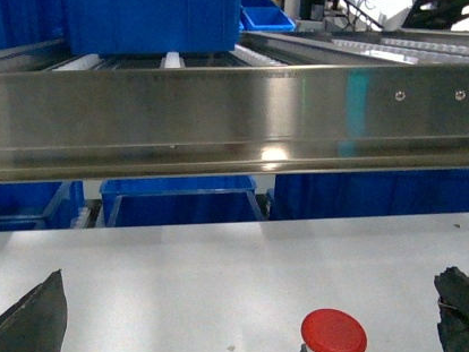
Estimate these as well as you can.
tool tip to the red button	0.186 m
